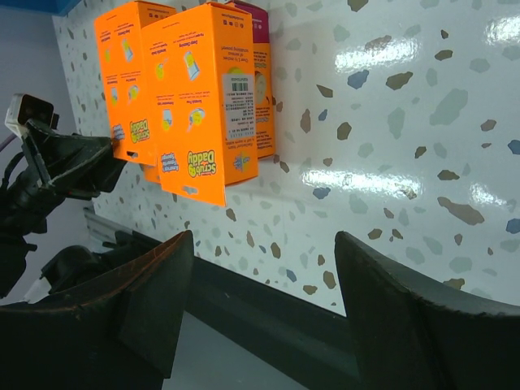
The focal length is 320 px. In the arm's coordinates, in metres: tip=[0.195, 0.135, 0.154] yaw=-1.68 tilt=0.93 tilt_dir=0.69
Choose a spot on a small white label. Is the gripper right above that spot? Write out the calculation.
Small white label: pixel (239, 95)
Where the gripper would land: (392, 185)
Error right in the picture ≈ -0.101 m
Error up in the picture ≈ 0.067 m
Picture right, in the arm's axes = (cos(yaw), sin(yaw)) = (cos(-1.68), sin(-1.68)) = (-0.109, -0.994)
Picture up, in the arm's axes = (-sin(yaw), cos(yaw)) = (0.994, -0.109)
Move = error right * picture right + error up * picture up = -0.101 * (-0.109, -0.994) + 0.067 * (0.994, -0.109) = (0.078, 0.093) m
Goal = tip + move = (0.195, 0.135) + (0.078, 0.093) = (0.273, 0.228) m
Length of the move = sqrt(0.078^2 + 0.093^2) = 0.121 m
Lined up (within 0.02 m)? 0.121 >= 0.02, so no
